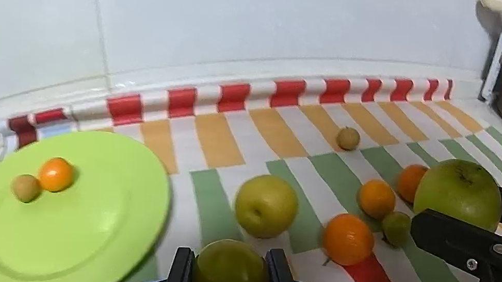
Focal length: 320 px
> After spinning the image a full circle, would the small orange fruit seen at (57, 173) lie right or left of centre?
left
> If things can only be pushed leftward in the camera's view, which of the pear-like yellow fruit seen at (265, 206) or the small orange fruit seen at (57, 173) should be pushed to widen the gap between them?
the small orange fruit
